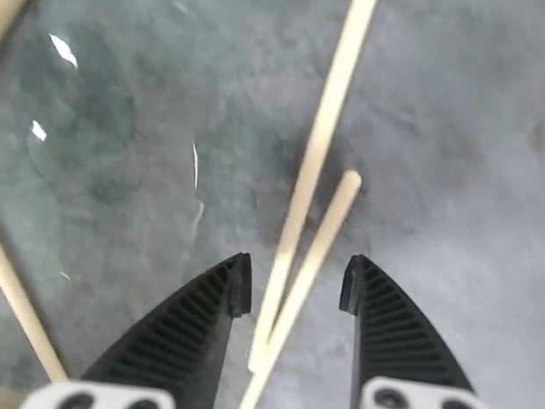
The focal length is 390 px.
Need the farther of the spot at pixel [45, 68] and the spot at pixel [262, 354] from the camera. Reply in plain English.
From the camera's viewpoint, the farther of the spot at pixel [45, 68] and the spot at pixel [262, 354] is the spot at pixel [262, 354].
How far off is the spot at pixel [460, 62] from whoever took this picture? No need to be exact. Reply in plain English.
In camera coordinates, the spot at pixel [460, 62] has a depth of 11 cm.
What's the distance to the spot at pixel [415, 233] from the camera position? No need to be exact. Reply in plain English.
The spot at pixel [415, 233] appears at a camera distance of 13 cm.
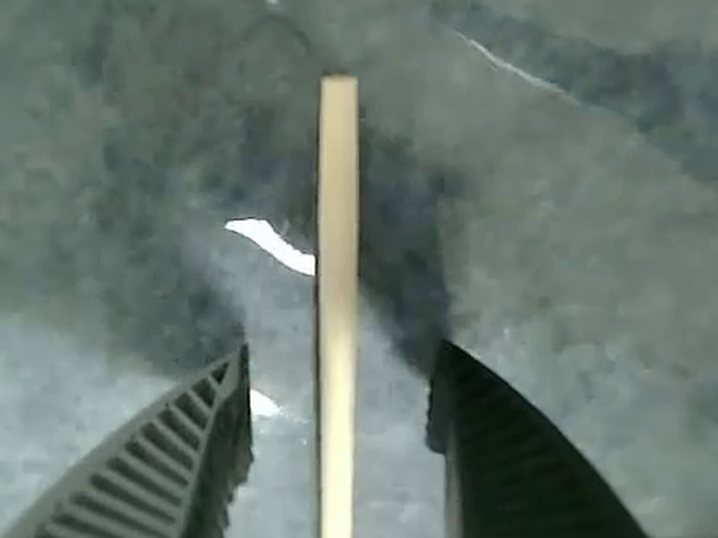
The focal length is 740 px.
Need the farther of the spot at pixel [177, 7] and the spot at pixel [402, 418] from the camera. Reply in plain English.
From the camera's viewpoint, the farther of the spot at pixel [177, 7] and the spot at pixel [402, 418] is the spot at pixel [402, 418].
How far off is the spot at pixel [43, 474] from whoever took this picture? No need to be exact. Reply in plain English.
In camera coordinates, the spot at pixel [43, 474] has a depth of 12 cm.
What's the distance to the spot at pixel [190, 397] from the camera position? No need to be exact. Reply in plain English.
The spot at pixel [190, 397] appears at a camera distance of 11 cm.
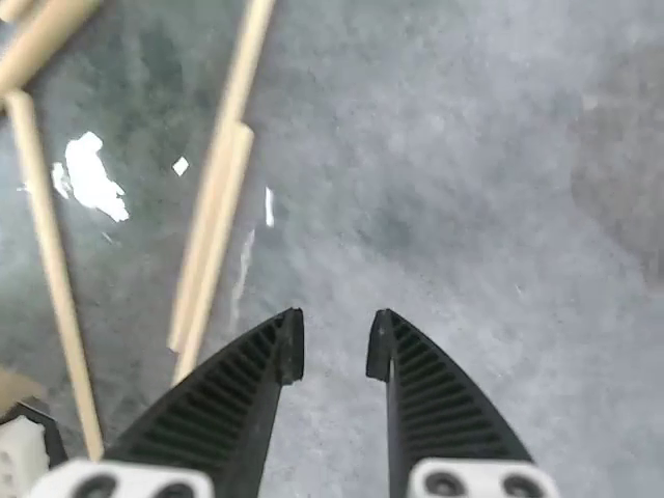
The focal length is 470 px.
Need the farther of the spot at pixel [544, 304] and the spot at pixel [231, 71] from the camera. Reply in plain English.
From the camera's viewpoint, the farther of the spot at pixel [544, 304] and the spot at pixel [231, 71] is the spot at pixel [544, 304].
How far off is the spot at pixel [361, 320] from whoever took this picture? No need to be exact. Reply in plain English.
In camera coordinates, the spot at pixel [361, 320] has a depth of 17 cm.
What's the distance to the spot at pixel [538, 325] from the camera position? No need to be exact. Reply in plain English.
The spot at pixel [538, 325] appears at a camera distance of 17 cm.
